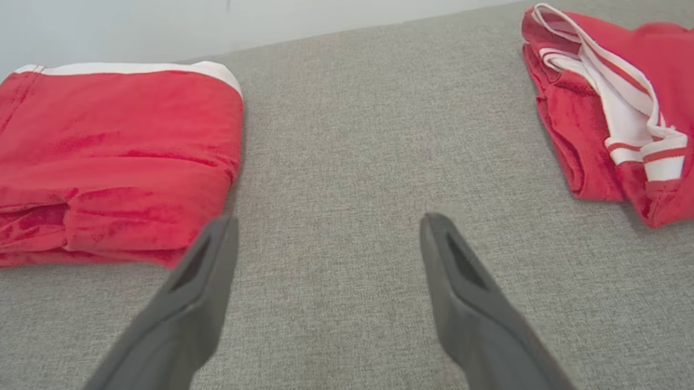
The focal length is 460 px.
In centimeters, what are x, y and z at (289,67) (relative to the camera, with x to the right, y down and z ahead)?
(-4.9, -10.8, 39.1)

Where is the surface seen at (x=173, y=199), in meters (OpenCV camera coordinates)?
(-0.082, 0.002, 0.216)

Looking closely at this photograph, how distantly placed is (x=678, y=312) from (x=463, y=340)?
0.160 meters

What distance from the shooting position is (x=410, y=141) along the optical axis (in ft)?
0.921

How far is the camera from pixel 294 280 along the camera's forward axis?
0.720 feet

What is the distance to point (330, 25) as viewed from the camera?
1.978ft

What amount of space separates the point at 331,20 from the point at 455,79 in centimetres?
32.0

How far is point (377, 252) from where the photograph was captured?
8.85 inches

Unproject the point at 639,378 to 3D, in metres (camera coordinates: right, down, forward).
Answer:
(0.113, 0.071, 0.171)

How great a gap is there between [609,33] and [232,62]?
304 mm

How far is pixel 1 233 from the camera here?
0.217m

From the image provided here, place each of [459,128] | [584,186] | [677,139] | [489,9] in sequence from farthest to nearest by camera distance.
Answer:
[489,9] > [459,128] > [584,186] > [677,139]

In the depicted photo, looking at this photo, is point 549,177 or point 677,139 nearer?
point 677,139

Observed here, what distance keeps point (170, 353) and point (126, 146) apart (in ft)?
0.749

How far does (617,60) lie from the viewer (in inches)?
10.05

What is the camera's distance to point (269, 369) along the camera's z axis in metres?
0.192

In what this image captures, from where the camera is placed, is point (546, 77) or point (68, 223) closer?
point (68, 223)

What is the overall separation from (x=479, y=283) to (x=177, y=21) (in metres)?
0.615

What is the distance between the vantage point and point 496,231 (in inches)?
8.83

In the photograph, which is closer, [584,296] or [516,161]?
[584,296]

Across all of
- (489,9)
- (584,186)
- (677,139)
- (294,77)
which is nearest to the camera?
(677,139)

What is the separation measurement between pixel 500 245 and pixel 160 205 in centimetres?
16.2

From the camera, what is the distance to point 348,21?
60.1 centimetres
